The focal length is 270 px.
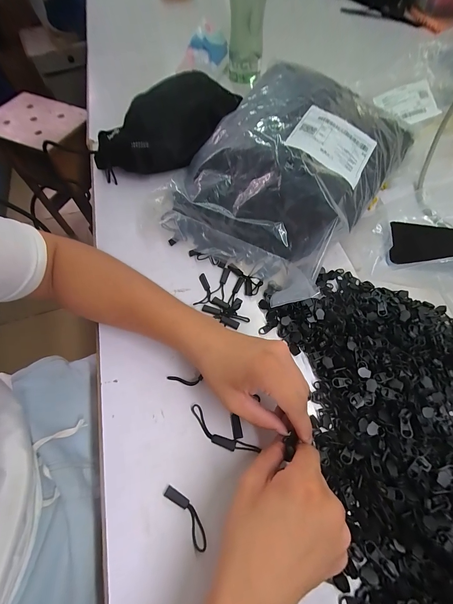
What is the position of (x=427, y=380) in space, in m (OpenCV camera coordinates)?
(0.210, 0.083, 0.278)

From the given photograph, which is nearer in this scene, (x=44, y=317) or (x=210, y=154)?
(x=210, y=154)

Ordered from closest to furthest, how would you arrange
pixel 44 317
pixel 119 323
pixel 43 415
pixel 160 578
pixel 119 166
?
pixel 160 578 < pixel 119 323 < pixel 43 415 < pixel 119 166 < pixel 44 317

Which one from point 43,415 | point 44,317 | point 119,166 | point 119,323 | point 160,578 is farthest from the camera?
point 44,317

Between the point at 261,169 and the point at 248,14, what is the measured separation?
0.499m

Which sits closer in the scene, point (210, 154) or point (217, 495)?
point (217, 495)

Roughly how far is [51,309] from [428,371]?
136.1 centimetres

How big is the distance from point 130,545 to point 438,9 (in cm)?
123.8

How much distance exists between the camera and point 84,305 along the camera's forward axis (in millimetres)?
306

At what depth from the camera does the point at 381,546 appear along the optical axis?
0.744 feet

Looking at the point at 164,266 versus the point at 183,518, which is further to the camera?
the point at 164,266

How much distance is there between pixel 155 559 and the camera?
9.05 inches

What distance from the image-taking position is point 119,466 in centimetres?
25.9

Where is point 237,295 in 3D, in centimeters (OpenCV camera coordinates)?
(1.5, -0.8, 34.8)

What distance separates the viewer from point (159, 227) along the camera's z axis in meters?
0.385

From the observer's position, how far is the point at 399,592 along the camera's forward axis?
0.211m

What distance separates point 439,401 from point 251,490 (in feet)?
0.703

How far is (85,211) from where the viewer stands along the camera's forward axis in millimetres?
1171

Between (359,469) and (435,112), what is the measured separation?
2.049 ft

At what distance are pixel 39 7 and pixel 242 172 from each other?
1634 millimetres

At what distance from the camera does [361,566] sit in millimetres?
225

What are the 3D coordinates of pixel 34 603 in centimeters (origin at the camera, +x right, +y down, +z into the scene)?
(-20.1, 31.6, 27.9)

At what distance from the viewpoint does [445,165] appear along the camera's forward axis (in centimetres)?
42.9
